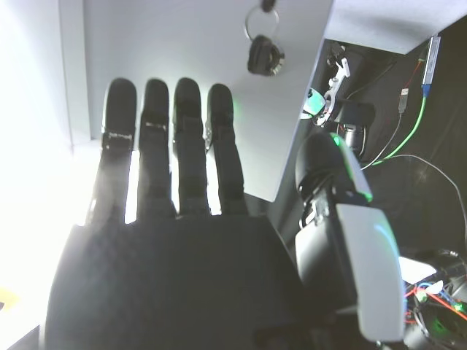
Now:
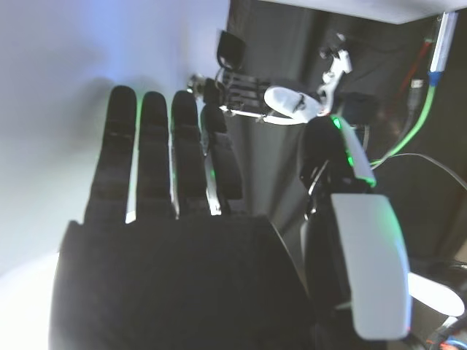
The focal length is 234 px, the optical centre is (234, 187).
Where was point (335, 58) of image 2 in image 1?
[338, 66]
